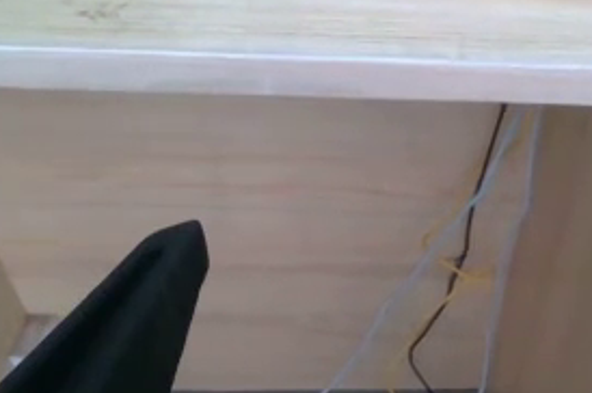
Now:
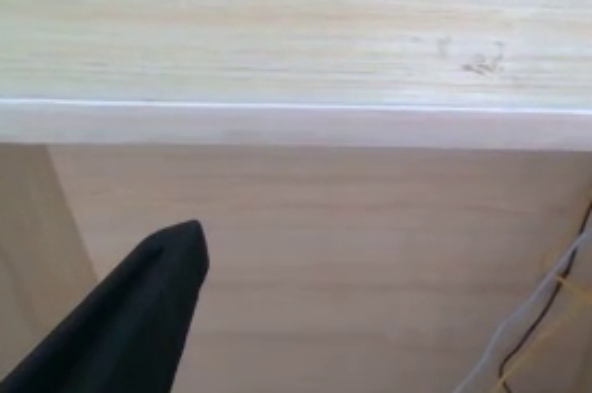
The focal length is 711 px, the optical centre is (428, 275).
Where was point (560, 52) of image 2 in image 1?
[201, 0]
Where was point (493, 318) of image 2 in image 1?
[394, 302]
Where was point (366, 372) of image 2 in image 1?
[276, 354]
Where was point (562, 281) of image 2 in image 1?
[455, 268]
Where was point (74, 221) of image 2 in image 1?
out of view
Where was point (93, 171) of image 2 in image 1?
out of view
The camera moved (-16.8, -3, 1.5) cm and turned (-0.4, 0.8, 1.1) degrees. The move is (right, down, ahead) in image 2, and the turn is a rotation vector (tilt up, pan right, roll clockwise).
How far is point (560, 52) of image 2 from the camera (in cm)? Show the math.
Match in image 1: (201, 0)
Lens distortion: small
With the camera's turn undone = (201, 0) rotated by (0.4, -0.8, -1.1) degrees = (184, -2)
Disparity in x = 184 - 560 = -376 px
Pixels from centre = 184 - 428 = -244 px
Depth = (focal length × move right - pixels from centre × move ahead) / disparity = (711 × (-16.8) - (-244) × 1.5) / (-376) = (-11944.8 - (-366)) / (-376) = -11578.8 / (-376) = 30.8 cm
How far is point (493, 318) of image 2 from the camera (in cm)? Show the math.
Match in image 1: (394, 302)
Lens distortion: small
With the camera's turn undone = (394, 302) rotated by (0.4, -0.8, -1.1) degrees = (385, 298)
Disparity in x = 385 - 493 = -108 px
Pixels from centre = 385 - 428 = -43 px
Depth = (focal length × move right - pixels from centre × move ahead) / disparity = (711 × (-16.8) - (-43) × 1.5) / (-108) = (-11944.8 - (-64.5)) / (-108) = -11880.3 / (-108) = 110.0 cm
